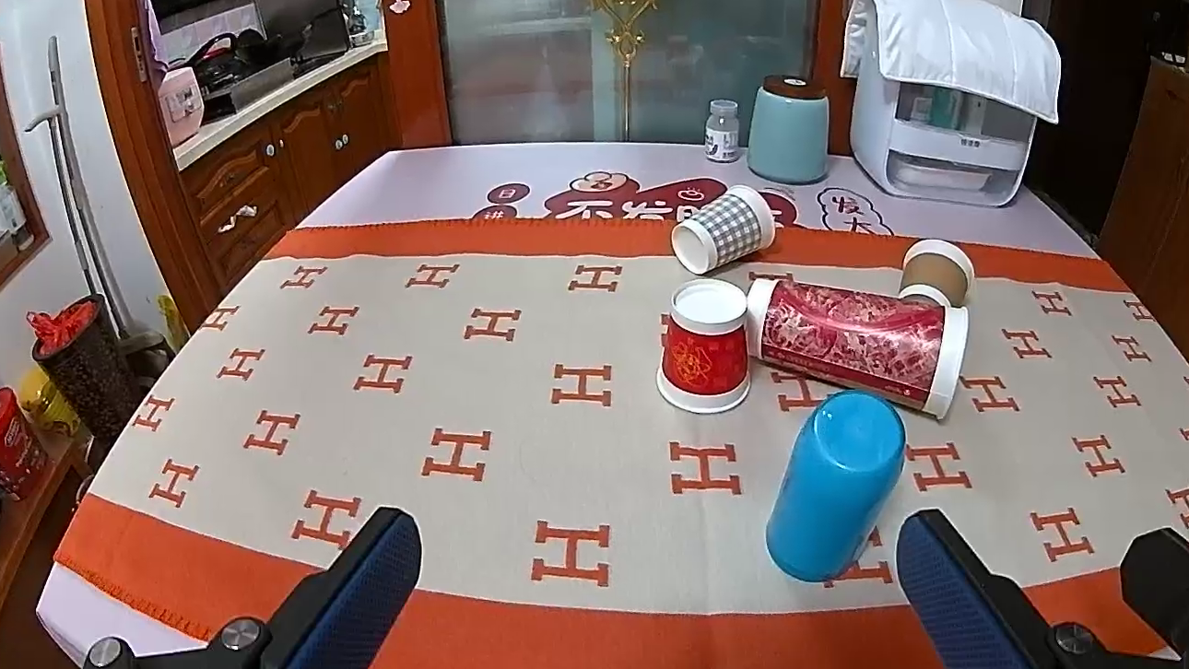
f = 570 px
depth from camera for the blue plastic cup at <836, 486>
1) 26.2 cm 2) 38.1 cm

1) 26.2 cm

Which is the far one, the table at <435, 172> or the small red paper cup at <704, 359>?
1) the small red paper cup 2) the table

2) the table

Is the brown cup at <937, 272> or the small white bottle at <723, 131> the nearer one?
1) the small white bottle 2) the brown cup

2) the brown cup

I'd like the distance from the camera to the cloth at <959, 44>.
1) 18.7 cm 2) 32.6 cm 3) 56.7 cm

3) 56.7 cm

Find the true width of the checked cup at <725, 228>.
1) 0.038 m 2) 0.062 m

2) 0.062 m

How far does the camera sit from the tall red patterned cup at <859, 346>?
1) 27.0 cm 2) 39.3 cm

2) 39.3 cm

